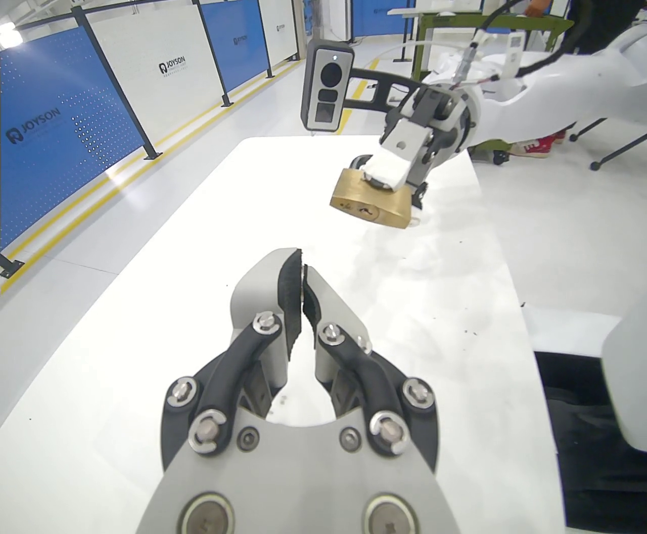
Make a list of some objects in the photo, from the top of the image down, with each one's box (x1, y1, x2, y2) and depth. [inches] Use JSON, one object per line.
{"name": "blue partition panel", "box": [202, 0, 269, 92], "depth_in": 113.7}
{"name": "white partition panel", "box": [259, 0, 297, 66], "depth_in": 140.6}
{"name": "blue partition panel", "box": [351, 0, 406, 37], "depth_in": 162.2}
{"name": "white partition panel", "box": [319, 0, 352, 41], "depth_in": 164.8}
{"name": "white partition panel", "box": [88, 5, 223, 143], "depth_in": 84.7}
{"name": "red shoe", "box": [509, 136, 554, 158], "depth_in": 60.8}

